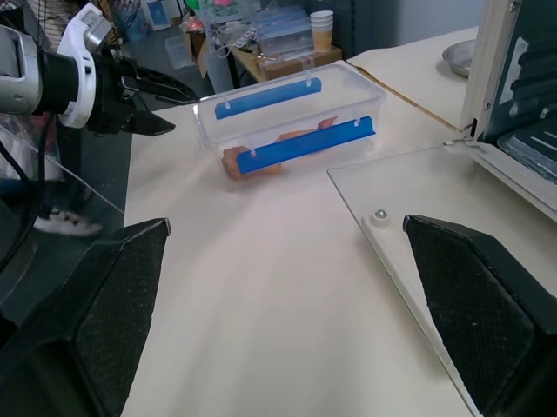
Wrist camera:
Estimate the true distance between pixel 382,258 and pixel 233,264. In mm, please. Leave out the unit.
124
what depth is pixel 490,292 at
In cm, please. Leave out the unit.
6.6
